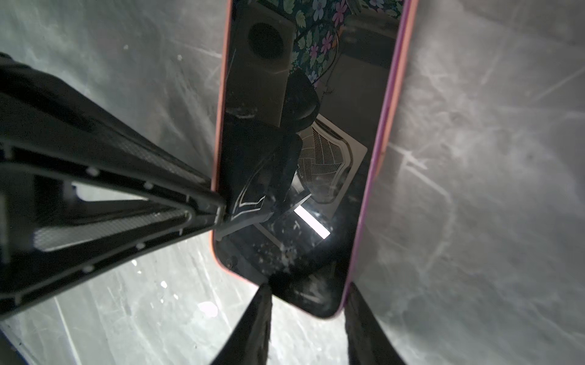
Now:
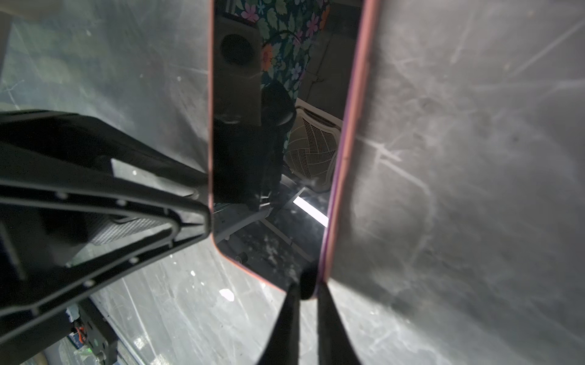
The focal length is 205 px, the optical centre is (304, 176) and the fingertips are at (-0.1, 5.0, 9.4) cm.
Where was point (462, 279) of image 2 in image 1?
[473, 284]
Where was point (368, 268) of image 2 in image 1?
[382, 275]
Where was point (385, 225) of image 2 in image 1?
[404, 231]
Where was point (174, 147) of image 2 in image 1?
[161, 132]
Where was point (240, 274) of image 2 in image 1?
[229, 284]
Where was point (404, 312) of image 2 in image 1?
[414, 319]
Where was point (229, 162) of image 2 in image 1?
[236, 156]
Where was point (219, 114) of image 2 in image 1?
[232, 108]
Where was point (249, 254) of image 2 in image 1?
[239, 259]
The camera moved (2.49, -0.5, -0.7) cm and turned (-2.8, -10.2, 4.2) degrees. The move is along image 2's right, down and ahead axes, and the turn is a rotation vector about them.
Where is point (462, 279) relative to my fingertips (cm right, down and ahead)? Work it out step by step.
Match in image 1: (473, 284)
Lens distortion: small
Corrected for the turn = (473, 284) rotated by (2.8, 10.2, -4.2) degrees = (549, 275)
Shift in x = 549 - 462 = 87 px
Pixels from centre = 549 - 304 = 245 px
Depth = (focal length × move right - pixels from centre × move ahead) / shift = (205 × 2.49 - 245 × (-0.7)) / 87 = (510.45 - (-171.5)) / 87 = 681.95 / 87 = 7.8 cm
Right of the camera ≈ 6.0 cm
Down from the camera ≈ 3.7 cm
Offset = (right, down, depth) - fingertips = (6.0, 3.7, 7.8) - (-0.1, 5.0, 9.4) = (6.1, -1.3, -1.6) cm
If I closed now, would that point be between the fingertips? no
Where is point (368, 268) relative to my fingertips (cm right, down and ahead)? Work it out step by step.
Match in image 1: (382, 275)
Lens distortion: small
Corrected for the turn = (382, 275) rotated by (2.8, 10.2, -4.2) degrees = (432, 264)
Shift in x = 432 - 368 = 64 px
Pixels from centre = 432 - 304 = 128 px
Depth = (focal length × move right - pixels from centre × move ahead) / shift = (205 × 2.49 - 128 × (-0.7)) / 64 = (510.45 - (-89.6)) / 64 = 600.05 / 64 = 9.4 cm
Right of the camera ≈ 2.9 cm
Down from the camera ≈ 4.0 cm
Offset = (right, down, depth) - fingertips = (2.9, 4.0, 9.4) - (-0.1, 5.0, 9.4) = (3.0, -1.0, 0.0) cm
If I closed now, would that point be between the fingertips? maybe
